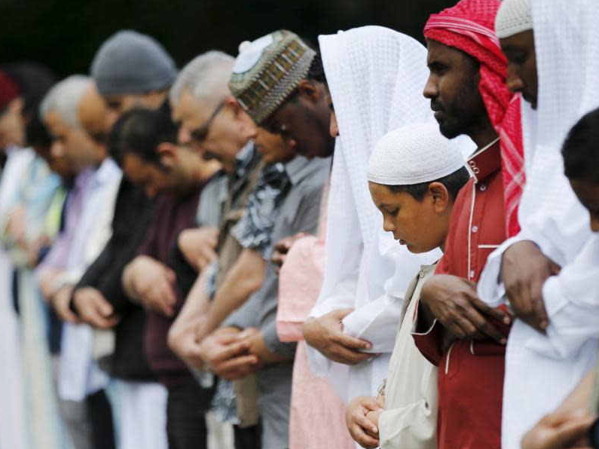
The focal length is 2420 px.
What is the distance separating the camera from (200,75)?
32.4ft

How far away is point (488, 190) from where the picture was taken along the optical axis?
5995 millimetres

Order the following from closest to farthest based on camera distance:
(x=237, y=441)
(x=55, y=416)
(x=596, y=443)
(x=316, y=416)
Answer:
(x=596, y=443) < (x=316, y=416) < (x=237, y=441) < (x=55, y=416)

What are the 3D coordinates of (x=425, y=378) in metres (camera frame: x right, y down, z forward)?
(0.32, 0.39, 6.18)

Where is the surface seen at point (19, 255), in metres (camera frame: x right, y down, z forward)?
(-1.64, 0.18, 14.15)

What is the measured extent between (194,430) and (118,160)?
4.44 feet

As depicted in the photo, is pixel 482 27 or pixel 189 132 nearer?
pixel 482 27

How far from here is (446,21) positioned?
248 inches

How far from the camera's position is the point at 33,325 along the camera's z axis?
14.2m

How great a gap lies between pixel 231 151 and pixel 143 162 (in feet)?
3.43

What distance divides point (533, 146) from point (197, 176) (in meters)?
4.98

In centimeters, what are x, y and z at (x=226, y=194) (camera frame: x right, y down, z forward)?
(-30, -12, 981)

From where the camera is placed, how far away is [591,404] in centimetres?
469

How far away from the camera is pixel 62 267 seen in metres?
12.9

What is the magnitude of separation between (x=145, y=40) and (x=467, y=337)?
684 cm

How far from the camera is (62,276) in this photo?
12.4 metres

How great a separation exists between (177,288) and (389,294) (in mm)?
3579

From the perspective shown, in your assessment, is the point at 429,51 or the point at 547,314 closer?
the point at 547,314

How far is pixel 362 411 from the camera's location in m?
6.72

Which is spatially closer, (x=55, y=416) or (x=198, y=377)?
(x=198, y=377)

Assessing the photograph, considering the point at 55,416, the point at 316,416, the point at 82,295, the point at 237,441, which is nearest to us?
the point at 316,416

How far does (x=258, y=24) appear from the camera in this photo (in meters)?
21.7

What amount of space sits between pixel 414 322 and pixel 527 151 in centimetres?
65
